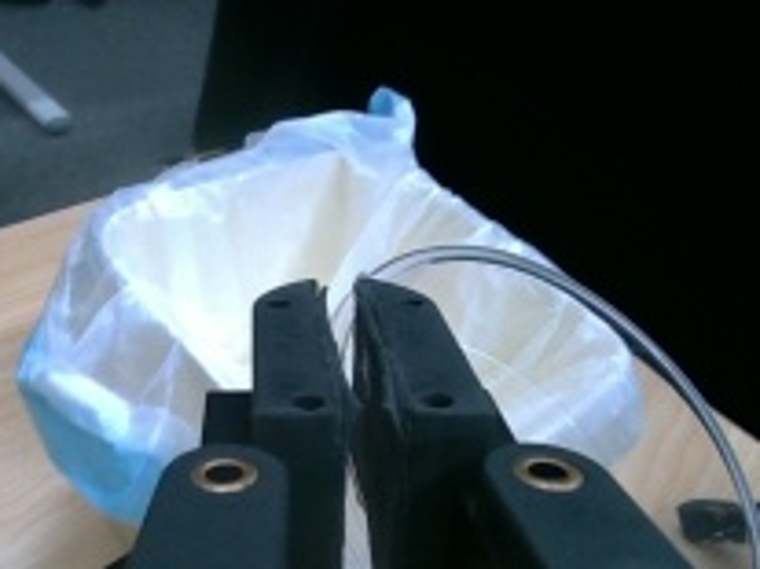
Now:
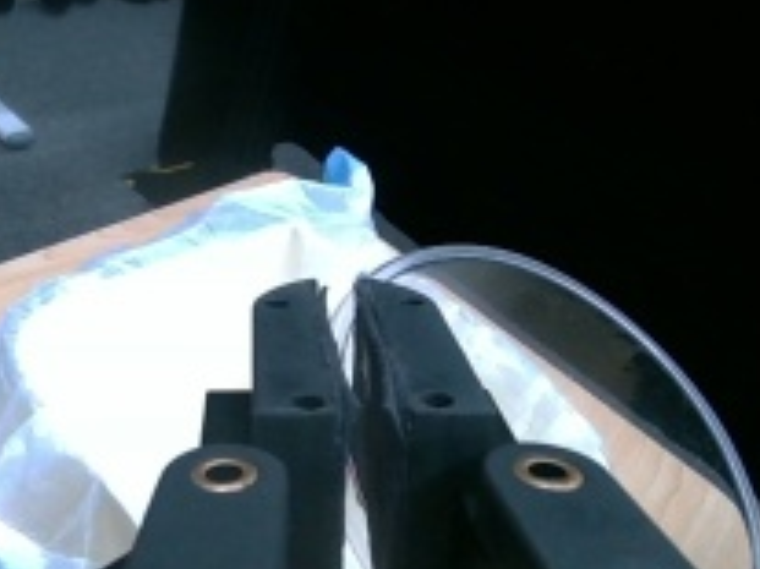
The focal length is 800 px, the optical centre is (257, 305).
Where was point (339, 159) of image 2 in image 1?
[383, 96]
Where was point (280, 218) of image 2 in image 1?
[330, 146]
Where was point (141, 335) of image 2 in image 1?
[206, 242]
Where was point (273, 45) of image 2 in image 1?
[308, 30]
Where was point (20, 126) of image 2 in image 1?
[59, 112]
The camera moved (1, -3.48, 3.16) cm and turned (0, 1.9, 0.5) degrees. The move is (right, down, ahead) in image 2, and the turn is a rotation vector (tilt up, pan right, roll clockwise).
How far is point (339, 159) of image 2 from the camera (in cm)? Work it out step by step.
Same point in image 1: (383, 96)
Lens distortion: small
With the camera's turn undone = (383, 96) rotated by (0, -1.9, -0.5) degrees = (354, 96)
Shift in y = 96 − 159 = -63 px
Pixels from centre = 96 − 305 = -209 px
Depth = (focal length × move down − pixels from centre × move ahead) ÷ shift = (800 × (-3.48) − (-209) × 3.16) ÷ (-63) = (-2784 − (-660.44)) ÷ (-63) = -2123.56 ÷ (-63) = 33.7 cm
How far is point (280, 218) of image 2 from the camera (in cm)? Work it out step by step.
Same point in image 1: (330, 146)
Lens distortion: small
With the camera's turn undone = (330, 146) rotated by (0, -1.9, -0.5) degrees = (302, 146)
Shift in y = 146 − 218 = -72 px
Pixels from centre = 146 − 305 = -159 px
Depth = (focal length × move down − pixels from centre × move ahead) ÷ shift = (800 × (-3.48) − (-159) × 3.16) ÷ (-72) = (-2784 − (-502.44)) ÷ (-72) = -2281.56 ÷ (-72) = 31.7 cm
